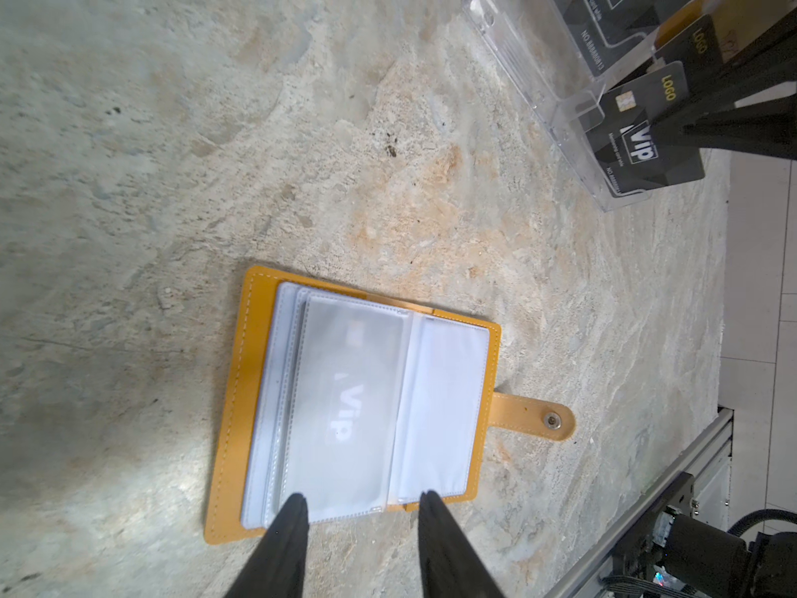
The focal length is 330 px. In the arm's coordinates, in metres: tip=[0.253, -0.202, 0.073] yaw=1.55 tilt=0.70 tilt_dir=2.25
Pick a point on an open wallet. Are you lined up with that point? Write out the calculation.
Open wallet: at (232, 404)
Going straight down, the gripper lands at: (294, 436)
Offset right in the image ≈ -0.024 m
Offset up in the image ≈ 0.016 m
Image right, in the arm's axes = (cos(yaw), sin(yaw)) = (cos(1.55), sin(1.55)) = (0.021, 1.000)
Image up, in the arm's axes = (-sin(yaw), cos(yaw)) = (-1.000, 0.021)
Move = offset right · image right + offset up · image up = -0.024 · (0.021, 1.000) + 0.016 · (-1.000, 0.021) = (-0.017, -0.024) m
Target = tip + move = (0.253, -0.202) + (-0.017, -0.024) = (0.236, -0.226) m
Distance to move = √((-0.017)² + (-0.024)²) = 0.029 m
Lined up (within 0.02 m)? 0.029 ≥ 0.02, so no
